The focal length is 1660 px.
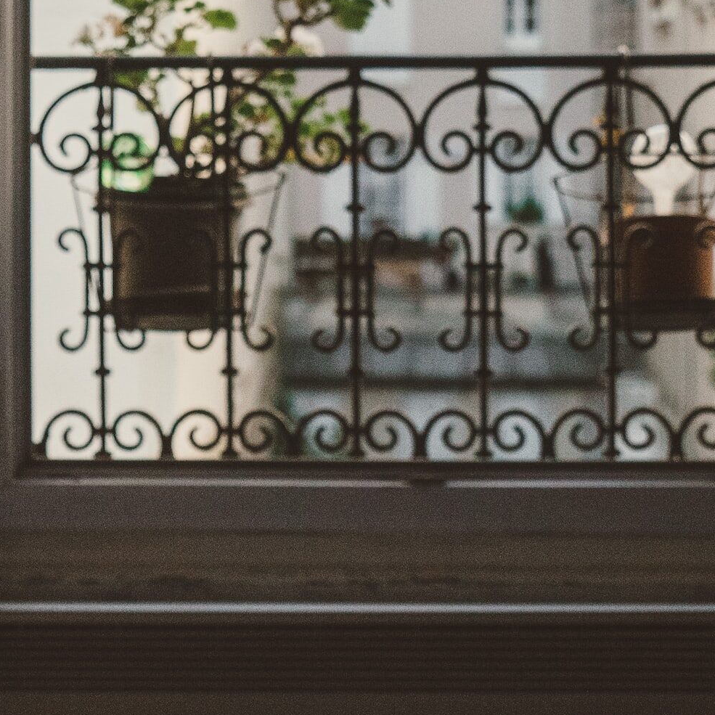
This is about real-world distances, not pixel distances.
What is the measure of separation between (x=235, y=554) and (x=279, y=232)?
14422 mm

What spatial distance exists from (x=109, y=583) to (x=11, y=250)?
70cm

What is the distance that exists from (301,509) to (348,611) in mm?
286

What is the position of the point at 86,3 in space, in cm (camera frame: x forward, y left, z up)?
(590, 95, 124)

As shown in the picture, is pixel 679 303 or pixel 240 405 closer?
pixel 679 303

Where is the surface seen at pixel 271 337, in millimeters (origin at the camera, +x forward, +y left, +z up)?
(3887, 200, 45)

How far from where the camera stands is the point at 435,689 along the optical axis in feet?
10.3

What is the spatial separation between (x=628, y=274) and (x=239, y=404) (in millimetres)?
6294

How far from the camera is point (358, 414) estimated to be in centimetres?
362

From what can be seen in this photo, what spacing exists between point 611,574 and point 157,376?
294cm

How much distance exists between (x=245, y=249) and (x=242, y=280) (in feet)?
0.59

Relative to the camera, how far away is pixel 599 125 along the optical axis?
3740 millimetres

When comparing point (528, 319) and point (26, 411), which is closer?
point (26, 411)

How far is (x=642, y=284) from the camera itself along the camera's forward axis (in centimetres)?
363

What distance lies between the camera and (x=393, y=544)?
3.36 metres

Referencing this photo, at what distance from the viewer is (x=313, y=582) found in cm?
332

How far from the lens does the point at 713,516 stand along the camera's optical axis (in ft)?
10.9

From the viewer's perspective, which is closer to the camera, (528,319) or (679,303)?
(679,303)

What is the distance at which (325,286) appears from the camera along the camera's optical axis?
61.9 ft

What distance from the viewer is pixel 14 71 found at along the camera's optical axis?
10.9 ft

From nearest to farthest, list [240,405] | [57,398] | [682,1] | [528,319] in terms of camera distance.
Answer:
[57,398] → [240,405] → [682,1] → [528,319]

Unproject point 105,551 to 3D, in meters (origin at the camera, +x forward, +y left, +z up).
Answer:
(3.39, 0.51, -0.40)

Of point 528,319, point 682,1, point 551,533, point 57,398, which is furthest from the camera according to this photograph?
point 528,319
